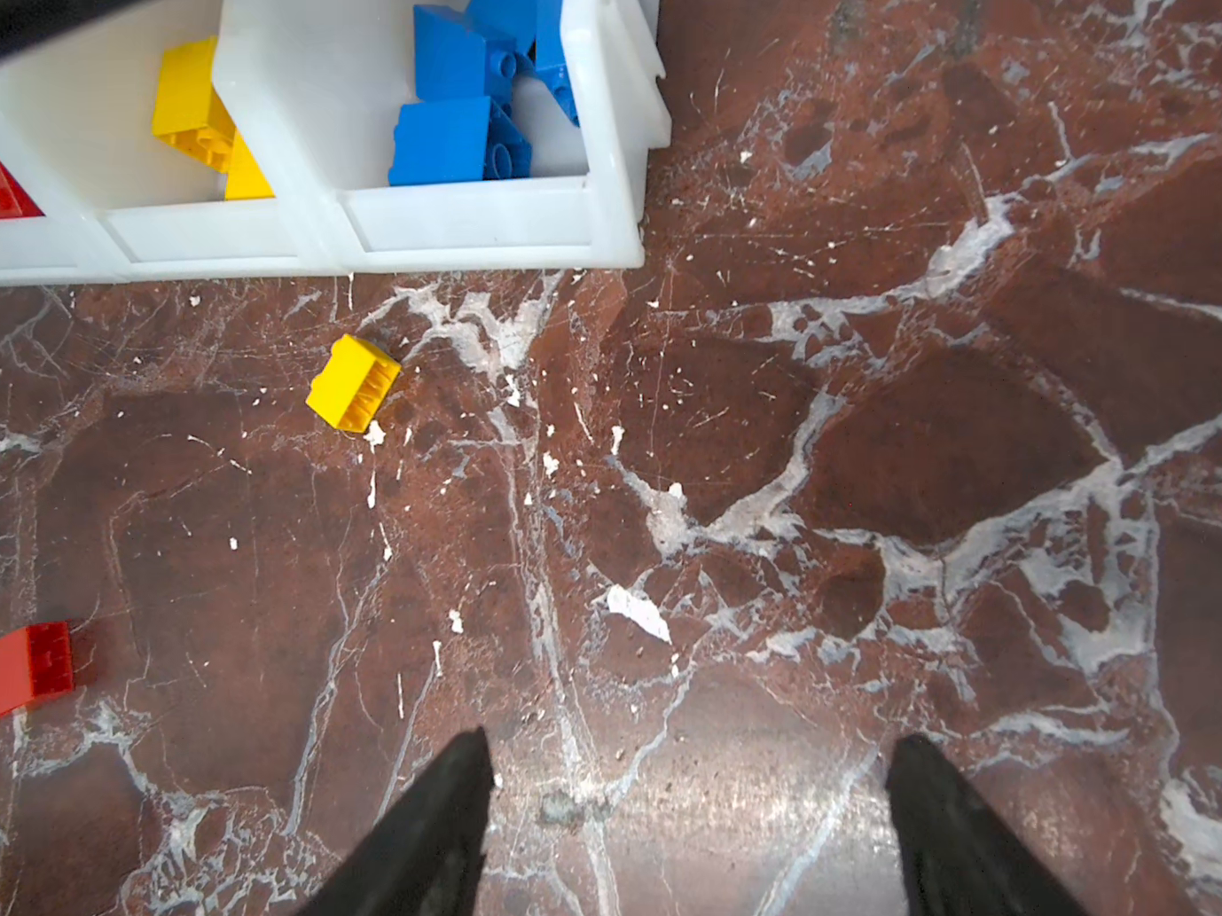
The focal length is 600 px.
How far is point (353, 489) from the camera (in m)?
0.252
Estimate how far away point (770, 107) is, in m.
0.224
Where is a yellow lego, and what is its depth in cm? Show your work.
Pixel: (351, 387)
Endpoints: (329, 423), (373, 346)
Size in the image = sqrt((373 - 329)^2 + (423 - 346)^2) = 89 px
True size: about 3.4 cm
Depth = focal length * true size / size in the image = 600 * 3.4 / 89 = 22.9 cm
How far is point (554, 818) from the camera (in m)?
0.211
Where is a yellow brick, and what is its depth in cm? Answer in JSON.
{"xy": [245, 187], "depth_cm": 24.3}
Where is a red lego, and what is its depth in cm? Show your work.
Pixel: (20, 671)
Endpoints: (7, 636), (32, 702)
Size in the image = sqrt((32 - 7)^2 + (702 - 636)^2) = 71 px
True size: about 3.2 cm
Depth = focal length * true size / size in the image = 600 * 3.2 / 71 = 27.0 cm
